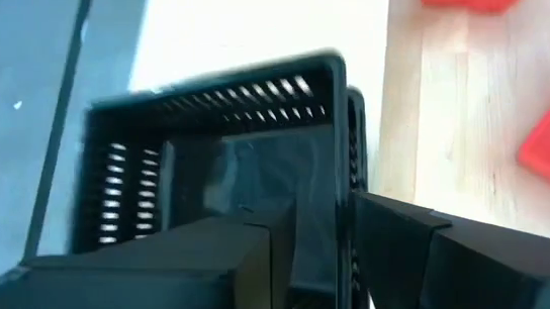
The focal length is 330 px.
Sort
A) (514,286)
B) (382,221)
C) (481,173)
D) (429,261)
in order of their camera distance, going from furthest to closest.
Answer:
(481,173) > (382,221) > (429,261) > (514,286)

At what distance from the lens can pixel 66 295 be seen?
38 mm

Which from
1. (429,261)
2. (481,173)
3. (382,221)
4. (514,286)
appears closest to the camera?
(514,286)

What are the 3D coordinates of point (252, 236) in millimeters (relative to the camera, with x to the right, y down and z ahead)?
(-4, 16, 65)

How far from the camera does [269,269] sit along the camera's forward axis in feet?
0.205

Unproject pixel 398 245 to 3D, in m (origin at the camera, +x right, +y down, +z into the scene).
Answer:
(0.028, 0.020, 0.071)

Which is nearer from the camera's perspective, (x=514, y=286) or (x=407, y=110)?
(x=514, y=286)

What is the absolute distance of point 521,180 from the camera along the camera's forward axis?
12.41 inches

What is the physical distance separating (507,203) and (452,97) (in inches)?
4.99

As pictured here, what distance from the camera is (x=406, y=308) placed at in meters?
0.067

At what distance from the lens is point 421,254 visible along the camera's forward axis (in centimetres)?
6.3

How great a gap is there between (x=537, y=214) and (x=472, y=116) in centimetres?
11.6

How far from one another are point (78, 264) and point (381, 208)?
0.068m

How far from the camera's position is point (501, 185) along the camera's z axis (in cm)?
31.9

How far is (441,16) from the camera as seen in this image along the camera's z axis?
0.389 m

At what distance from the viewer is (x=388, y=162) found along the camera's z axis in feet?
1.177

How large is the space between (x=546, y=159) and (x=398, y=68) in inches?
7.16

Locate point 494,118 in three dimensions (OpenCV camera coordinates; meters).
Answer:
(0.239, -0.039, 0.339)

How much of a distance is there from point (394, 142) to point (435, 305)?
1.078ft

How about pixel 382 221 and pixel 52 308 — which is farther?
pixel 382 221

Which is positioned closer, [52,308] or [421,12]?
[52,308]

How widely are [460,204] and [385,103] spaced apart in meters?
0.138

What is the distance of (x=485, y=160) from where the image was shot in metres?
0.330
